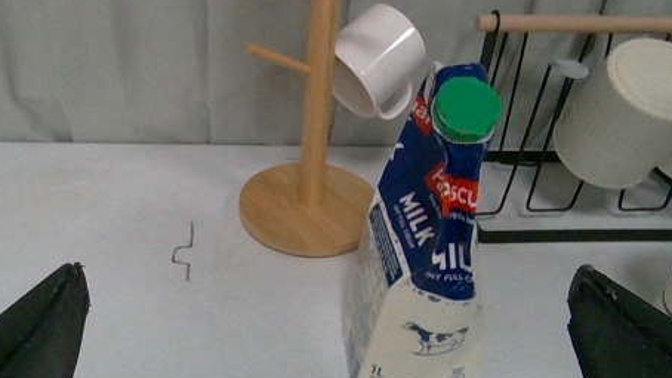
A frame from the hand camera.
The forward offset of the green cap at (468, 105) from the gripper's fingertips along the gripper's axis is 17.6 centimetres.
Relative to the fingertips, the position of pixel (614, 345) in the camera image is lower.
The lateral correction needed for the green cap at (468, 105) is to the right.
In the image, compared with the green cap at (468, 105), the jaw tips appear lower.
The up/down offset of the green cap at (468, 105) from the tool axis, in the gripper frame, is 5.6 centimetres down.
